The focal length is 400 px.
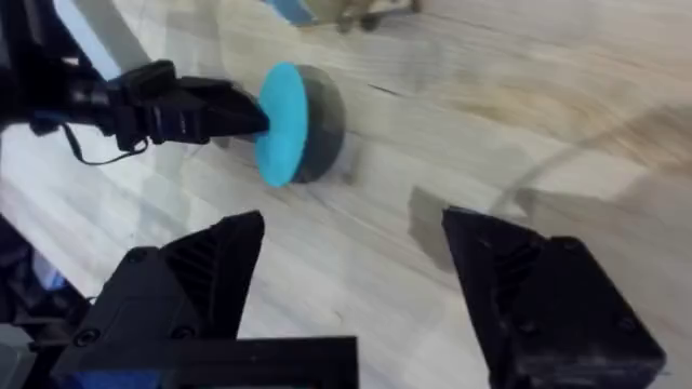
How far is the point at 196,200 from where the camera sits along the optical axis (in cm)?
48.0

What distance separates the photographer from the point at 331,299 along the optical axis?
0.381 m

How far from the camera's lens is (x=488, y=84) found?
293 mm

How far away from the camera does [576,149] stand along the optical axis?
0.869ft

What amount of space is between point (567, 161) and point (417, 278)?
5.70 inches

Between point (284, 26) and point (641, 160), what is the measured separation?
0.319 m

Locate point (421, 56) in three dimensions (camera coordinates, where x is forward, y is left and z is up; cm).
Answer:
(31.8, -5.7, 10.7)

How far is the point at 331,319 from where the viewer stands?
15.06 inches

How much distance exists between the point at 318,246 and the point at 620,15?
294 millimetres

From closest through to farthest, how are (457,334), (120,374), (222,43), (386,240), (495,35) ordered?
(120,374) < (495,35) < (457,334) < (386,240) < (222,43)

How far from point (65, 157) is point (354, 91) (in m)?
0.558

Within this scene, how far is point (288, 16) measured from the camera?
29.7cm

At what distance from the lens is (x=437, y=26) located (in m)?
0.310

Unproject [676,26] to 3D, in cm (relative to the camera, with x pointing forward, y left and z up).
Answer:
(23.4, -19.3, 9.7)

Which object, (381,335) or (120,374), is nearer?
(120,374)

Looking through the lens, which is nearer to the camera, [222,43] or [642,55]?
[642,55]

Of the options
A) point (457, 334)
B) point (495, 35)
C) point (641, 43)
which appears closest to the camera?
point (641, 43)

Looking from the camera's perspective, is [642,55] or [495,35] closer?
[642,55]

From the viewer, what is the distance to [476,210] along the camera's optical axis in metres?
0.302

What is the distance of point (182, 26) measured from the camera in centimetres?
47.3

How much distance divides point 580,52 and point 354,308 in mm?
272

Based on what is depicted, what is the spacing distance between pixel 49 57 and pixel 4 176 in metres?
0.611

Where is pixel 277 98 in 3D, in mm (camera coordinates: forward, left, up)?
(377, 70, 86)
